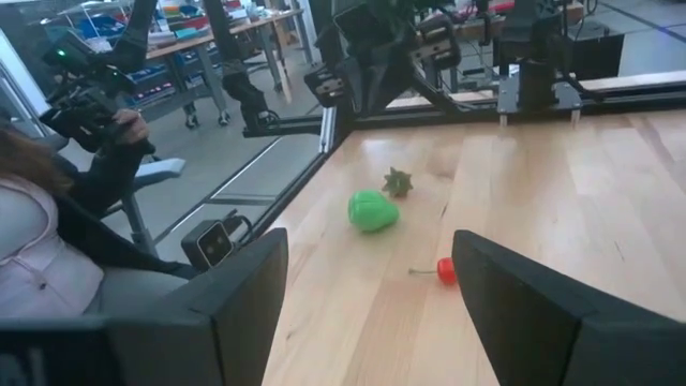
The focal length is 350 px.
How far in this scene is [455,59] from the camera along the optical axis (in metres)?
0.374

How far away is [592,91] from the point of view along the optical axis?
1.954 feet

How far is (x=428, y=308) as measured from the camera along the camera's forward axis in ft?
1.019

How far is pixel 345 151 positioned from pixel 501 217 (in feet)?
1.106

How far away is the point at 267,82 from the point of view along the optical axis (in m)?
4.749

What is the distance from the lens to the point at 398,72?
0.376 m

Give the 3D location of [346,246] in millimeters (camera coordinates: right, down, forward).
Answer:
(6, 65, 413)

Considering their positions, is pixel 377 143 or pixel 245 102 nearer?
pixel 377 143

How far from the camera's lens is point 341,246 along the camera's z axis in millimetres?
415

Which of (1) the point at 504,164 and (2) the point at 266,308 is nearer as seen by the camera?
(2) the point at 266,308

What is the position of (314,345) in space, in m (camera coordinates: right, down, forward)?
(-0.023, 0.135, 0.302)

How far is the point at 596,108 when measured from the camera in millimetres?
569

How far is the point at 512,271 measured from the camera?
0.256ft

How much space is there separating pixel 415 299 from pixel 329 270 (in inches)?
4.02

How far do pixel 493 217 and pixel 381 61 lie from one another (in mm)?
217

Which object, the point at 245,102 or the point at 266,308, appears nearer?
the point at 266,308

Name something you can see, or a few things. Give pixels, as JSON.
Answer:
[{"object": "person", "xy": [43, 226]}]

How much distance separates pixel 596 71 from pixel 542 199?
2275mm
